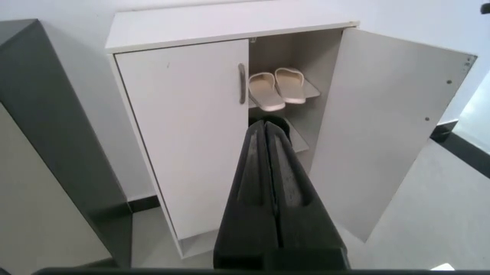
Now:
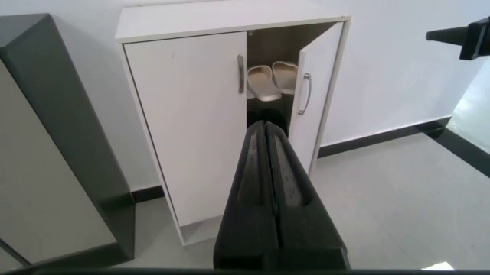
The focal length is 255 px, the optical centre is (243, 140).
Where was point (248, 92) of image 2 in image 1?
[250, 101]
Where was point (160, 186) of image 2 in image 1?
[156, 196]
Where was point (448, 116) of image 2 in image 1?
[454, 120]
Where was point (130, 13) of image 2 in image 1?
[124, 18]
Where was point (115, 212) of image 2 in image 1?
[110, 225]
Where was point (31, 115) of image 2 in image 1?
[14, 131]
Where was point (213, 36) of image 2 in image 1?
[212, 44]
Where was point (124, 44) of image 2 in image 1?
[115, 54]
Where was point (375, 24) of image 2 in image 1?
[381, 28]
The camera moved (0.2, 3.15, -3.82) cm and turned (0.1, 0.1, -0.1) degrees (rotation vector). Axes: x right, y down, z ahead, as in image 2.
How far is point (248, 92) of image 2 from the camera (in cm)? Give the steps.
Match in image 1: (250, 101)
Lens distortion: small
Without the rotation = (250, 101) rotated by (-0.1, -0.1, 0.1) degrees = (250, 101)
Parallax in y = 101 − 92 = 9 px, too small to triangulate
Estimated depth ≈ 72.5 cm
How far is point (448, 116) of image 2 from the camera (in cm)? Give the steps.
Match in image 1: (454, 120)
Lens distortion: small
Without the rotation = (454, 120) rotated by (-0.1, -0.1, 0.1) degrees = (453, 121)
Parallax in x = 453 − 448 = 5 px, too small to triangulate
Estimated depth ≈ 152.9 cm
